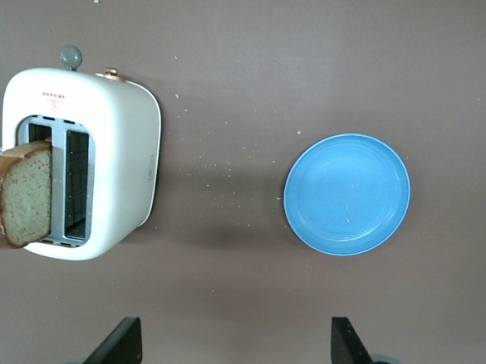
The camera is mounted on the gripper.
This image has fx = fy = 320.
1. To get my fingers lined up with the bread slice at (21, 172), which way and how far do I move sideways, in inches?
8.9 inches to the left
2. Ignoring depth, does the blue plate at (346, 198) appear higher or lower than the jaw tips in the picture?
higher
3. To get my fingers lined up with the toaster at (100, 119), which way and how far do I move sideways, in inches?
6.3 inches to the left
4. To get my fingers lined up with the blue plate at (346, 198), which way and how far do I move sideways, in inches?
6.1 inches to the right
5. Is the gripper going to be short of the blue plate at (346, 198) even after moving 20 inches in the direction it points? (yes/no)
no
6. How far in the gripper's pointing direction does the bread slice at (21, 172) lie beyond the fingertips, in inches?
6.4 inches
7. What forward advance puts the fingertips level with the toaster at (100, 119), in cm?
19.5 centimeters
